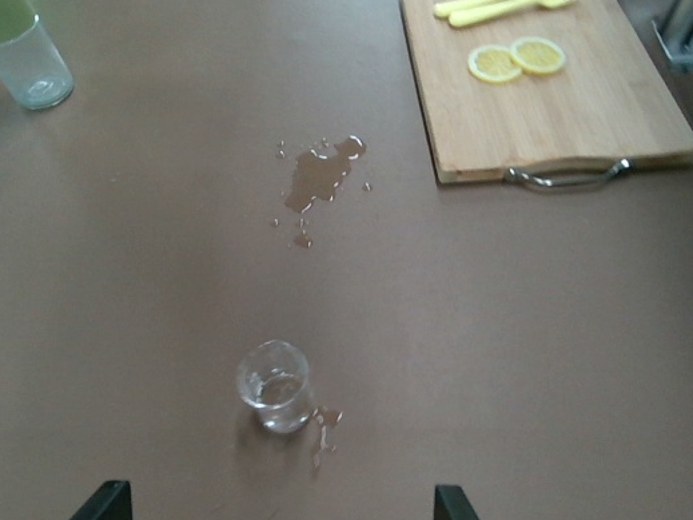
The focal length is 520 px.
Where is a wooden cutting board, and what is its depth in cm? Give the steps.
Location: (606, 110)
Edge pixels: (418, 85), (652, 64)
Apparent span = √((652 − 418)² + (85 − 64)²) = 235 px
Actual span ≈ 24.2 cm
Depth = focal length × actual span ÷ apparent span = 520 × 24.2 ÷ 235 = 53.5 cm
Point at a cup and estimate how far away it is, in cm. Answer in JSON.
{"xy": [271, 378], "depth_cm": 40.8}
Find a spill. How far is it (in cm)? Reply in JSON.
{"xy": [327, 417], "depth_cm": 39.0}
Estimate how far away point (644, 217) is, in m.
0.457
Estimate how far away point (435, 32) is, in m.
0.587
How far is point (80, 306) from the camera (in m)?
0.463
